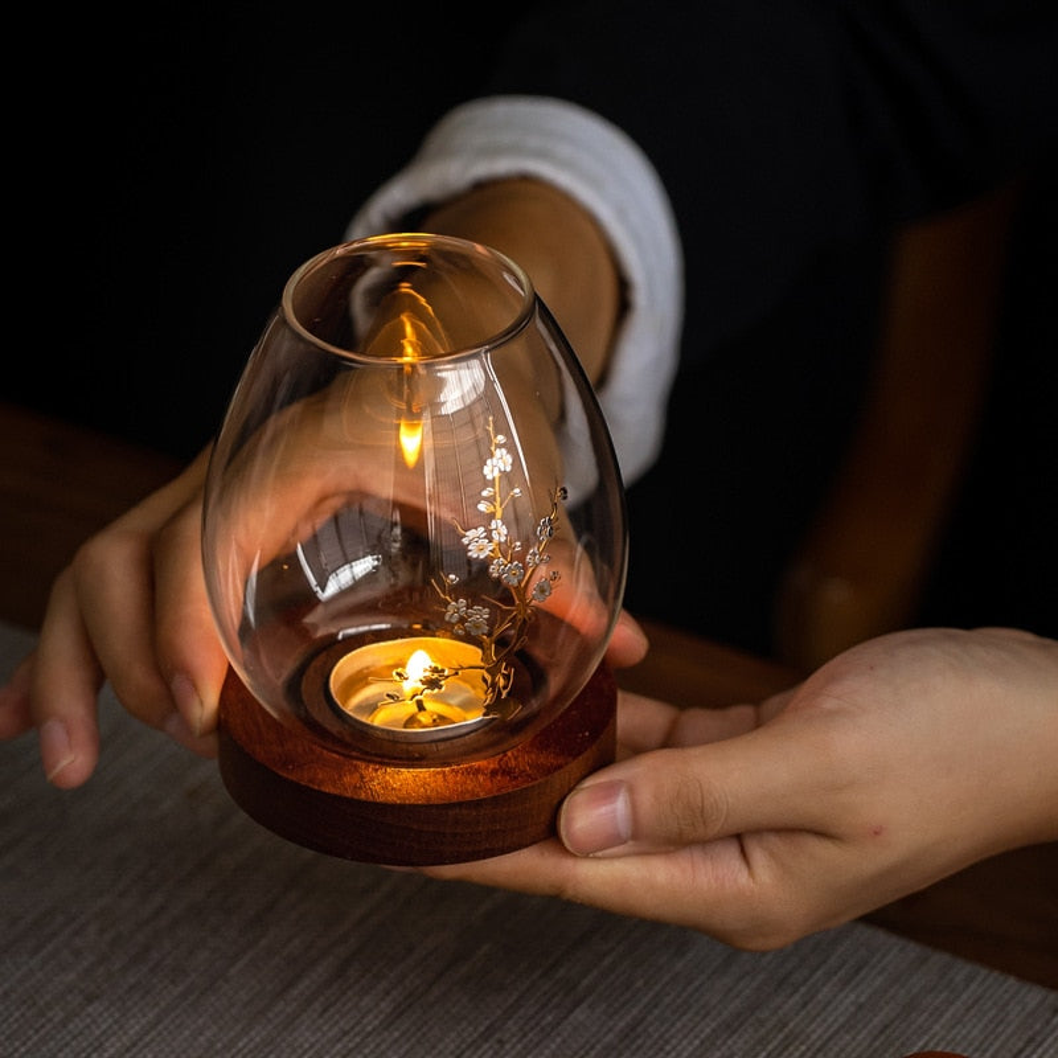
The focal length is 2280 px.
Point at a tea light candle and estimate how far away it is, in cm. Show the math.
Location: (411, 685)
Edge pixels: (329, 684), (484, 687)
Size in the image = √((484 − 329)² + (687 − 684)²) = 155 px
Actual size ≈ 3.7 cm
Distance from the camera = focal length × actual size ÷ size in the image = 2280 × 3.7 ÷ 155 = 54.4 cm
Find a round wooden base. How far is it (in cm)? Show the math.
Location: (410, 795)
Edge pixels: (228, 791), (612, 759)
Size in the image = √((612 − 228)² + (791 − 759)²) = 385 px
Actual size ≈ 9.0 cm
Distance from the camera = focal length × actual size ÷ size in the image = 2280 × 9.0 ÷ 385 = 53.3 cm
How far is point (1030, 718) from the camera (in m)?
0.58
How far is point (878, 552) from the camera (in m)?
0.88
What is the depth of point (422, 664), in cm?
53.8
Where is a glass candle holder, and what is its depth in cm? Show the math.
Location: (413, 508)
Edge pixels: (409, 234), (421, 766)
Size in the image = √((421 − 409)² + (766 − 234)²) = 532 px
Actual size ≈ 12.0 cm
Distance from the camera = focal length × actual size ÷ size in the image = 2280 × 12.0 ÷ 532 = 51.4 cm
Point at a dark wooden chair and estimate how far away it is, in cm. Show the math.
Location: (902, 439)
Edge pixels: (807, 669), (1001, 189)
Size in the image = √((1001 − 807)² + (669 − 189)²) = 518 px
Actual size ≈ 20.9 cm
Distance from the camera = focal length × actual size ÷ size in the image = 2280 × 20.9 ÷ 518 = 92.0 cm
